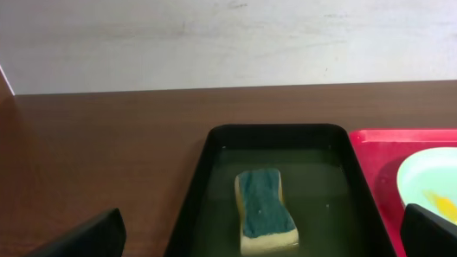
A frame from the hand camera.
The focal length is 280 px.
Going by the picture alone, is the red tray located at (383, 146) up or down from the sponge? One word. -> up
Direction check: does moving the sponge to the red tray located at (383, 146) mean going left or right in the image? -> right
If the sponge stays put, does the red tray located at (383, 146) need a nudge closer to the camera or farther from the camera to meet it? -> closer
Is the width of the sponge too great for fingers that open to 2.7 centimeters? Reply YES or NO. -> YES
